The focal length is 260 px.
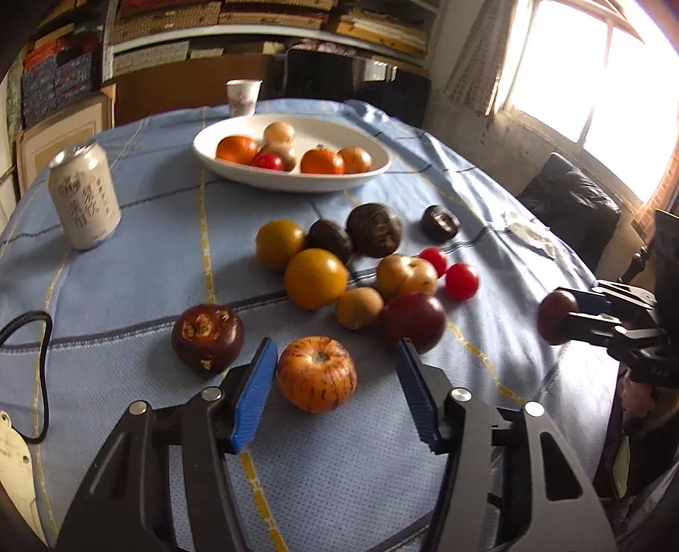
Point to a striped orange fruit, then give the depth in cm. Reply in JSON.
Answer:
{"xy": [316, 374], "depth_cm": 10.9}

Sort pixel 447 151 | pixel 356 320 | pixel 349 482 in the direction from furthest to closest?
1. pixel 447 151
2. pixel 356 320
3. pixel 349 482

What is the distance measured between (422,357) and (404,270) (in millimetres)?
58

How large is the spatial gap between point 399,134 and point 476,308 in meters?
0.49

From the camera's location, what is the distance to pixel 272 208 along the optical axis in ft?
0.77

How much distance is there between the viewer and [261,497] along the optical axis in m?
0.08

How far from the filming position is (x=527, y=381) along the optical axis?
142mm

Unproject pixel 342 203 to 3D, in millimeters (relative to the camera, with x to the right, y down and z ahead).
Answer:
(7, -80, 265)

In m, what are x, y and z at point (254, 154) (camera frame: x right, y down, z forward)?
(-0.085, -0.131, 0.241)

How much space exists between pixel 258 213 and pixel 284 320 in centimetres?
11.6

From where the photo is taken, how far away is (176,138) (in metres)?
0.34

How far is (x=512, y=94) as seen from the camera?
1002 millimetres

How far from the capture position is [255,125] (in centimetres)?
34.8

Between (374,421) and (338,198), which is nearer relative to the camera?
(374,421)

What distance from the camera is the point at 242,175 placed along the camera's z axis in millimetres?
215

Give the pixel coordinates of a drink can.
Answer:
(85, 199)

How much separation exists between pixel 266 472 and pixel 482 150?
1.73 m

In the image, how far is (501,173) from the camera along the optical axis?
1214 millimetres

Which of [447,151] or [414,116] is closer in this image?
[447,151]

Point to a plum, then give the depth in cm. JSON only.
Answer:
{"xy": [413, 320], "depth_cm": 14.0}

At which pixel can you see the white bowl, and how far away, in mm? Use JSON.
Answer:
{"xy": [293, 181], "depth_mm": 219}
